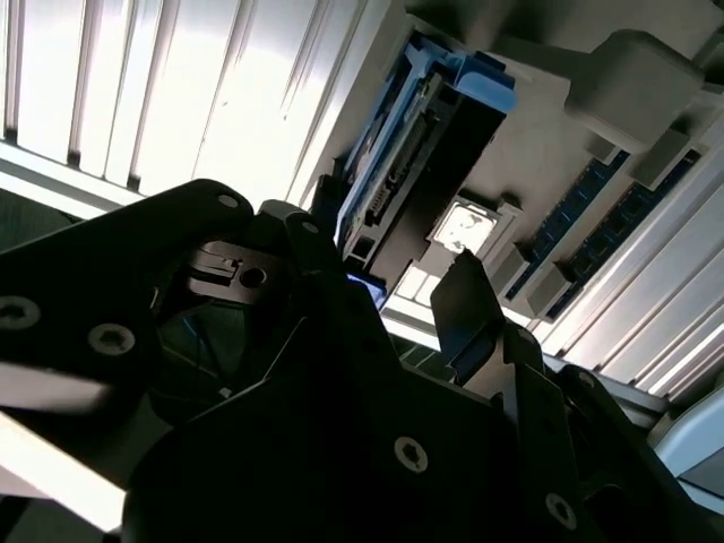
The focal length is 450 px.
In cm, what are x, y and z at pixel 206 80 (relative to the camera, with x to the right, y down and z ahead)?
(-9.4, -11.5, 27.1)

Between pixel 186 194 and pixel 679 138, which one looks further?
pixel 679 138

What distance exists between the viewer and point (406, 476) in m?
0.060

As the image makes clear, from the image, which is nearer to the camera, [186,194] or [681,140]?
[186,194]

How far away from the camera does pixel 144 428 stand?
6.5 cm

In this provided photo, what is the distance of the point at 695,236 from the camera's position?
32.0cm

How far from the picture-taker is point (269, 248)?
106mm

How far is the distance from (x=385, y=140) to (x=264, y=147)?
0.491 feet

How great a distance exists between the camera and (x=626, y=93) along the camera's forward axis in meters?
0.133

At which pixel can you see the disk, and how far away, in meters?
(421, 154), 0.136 meters

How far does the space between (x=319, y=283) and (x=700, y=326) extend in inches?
15.60

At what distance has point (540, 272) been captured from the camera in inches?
11.70

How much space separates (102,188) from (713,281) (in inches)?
17.89

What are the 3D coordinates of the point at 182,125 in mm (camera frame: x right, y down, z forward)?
(-114, -93, 285)

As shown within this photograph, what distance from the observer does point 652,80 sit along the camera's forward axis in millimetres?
132

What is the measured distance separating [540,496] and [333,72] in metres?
0.255

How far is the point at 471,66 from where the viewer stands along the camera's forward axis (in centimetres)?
11.7

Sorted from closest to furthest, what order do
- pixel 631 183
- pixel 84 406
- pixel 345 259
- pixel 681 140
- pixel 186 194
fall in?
pixel 84 406, pixel 186 194, pixel 345 259, pixel 681 140, pixel 631 183
